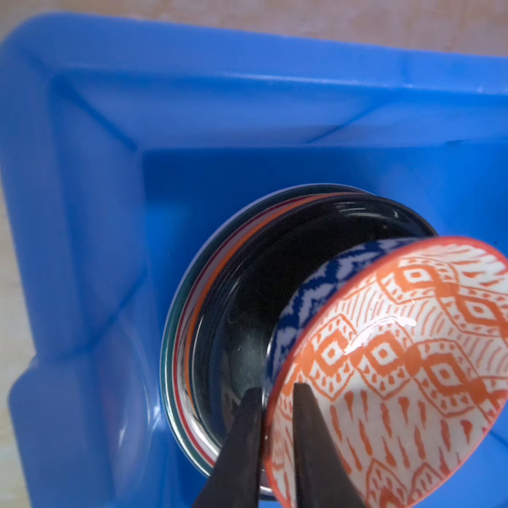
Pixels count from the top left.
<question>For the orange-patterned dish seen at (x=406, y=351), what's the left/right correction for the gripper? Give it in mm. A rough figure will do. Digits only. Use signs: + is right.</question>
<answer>+66</answer>
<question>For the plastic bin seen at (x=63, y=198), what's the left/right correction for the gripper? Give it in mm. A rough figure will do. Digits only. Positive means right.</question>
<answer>-55</answer>
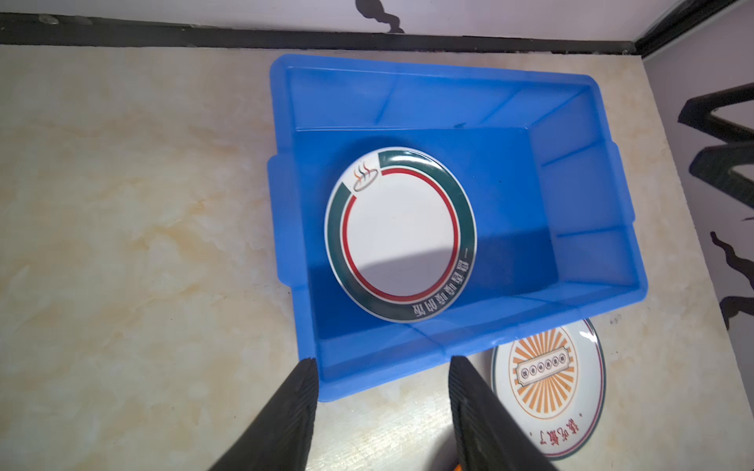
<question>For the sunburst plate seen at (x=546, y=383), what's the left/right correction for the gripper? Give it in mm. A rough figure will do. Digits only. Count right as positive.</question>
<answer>+220</answer>
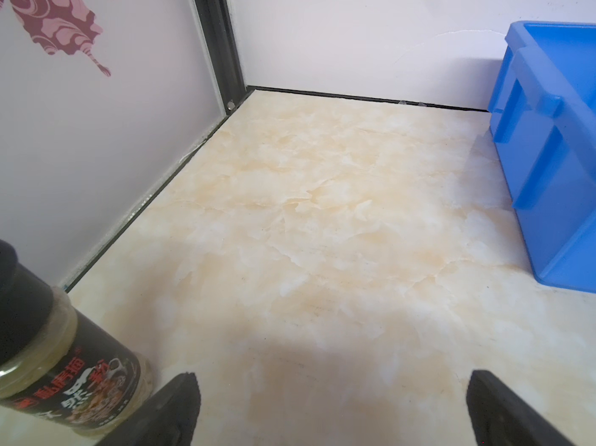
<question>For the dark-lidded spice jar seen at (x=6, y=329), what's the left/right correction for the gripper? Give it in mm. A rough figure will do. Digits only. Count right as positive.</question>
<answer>-103</answer>
